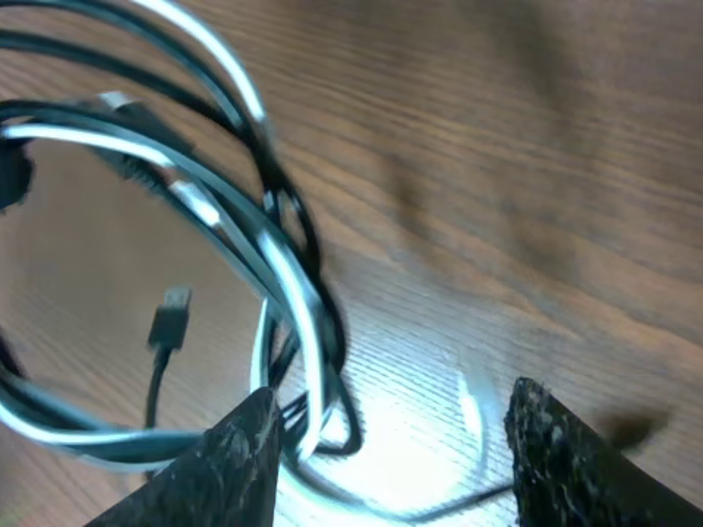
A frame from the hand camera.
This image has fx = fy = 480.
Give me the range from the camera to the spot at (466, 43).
265 mm.
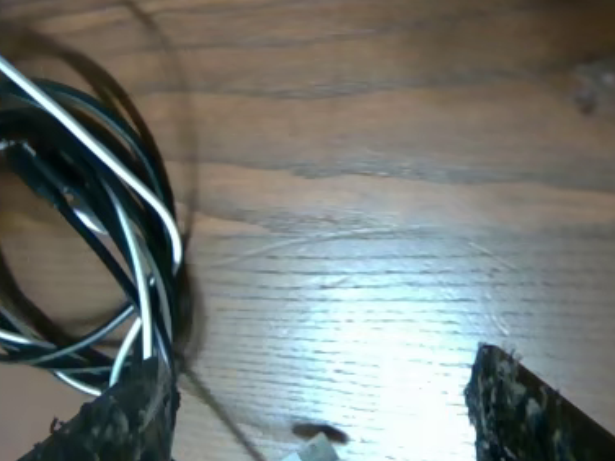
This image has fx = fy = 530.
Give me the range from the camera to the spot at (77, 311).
237 mm.
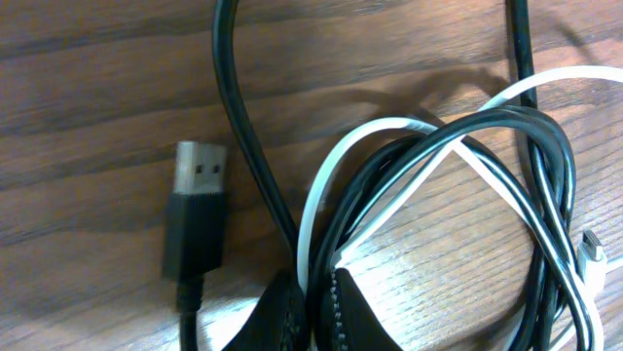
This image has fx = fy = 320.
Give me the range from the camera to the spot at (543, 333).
122 mm.
